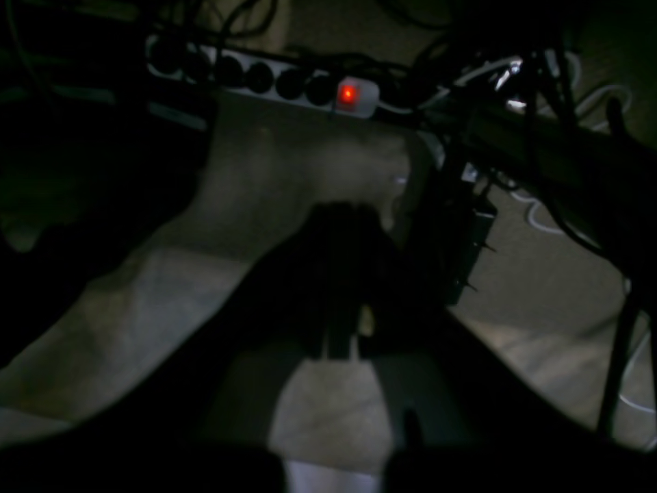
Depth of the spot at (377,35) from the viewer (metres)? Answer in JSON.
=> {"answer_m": 0.343}
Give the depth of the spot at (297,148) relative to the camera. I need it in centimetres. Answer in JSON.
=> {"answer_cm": 38.7}
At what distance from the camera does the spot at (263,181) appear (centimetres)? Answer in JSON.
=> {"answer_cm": 40.3}
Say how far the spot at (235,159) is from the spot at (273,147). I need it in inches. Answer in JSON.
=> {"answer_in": 1.7}
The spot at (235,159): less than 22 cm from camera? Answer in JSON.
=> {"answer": false}
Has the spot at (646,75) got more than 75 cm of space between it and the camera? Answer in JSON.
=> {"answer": false}
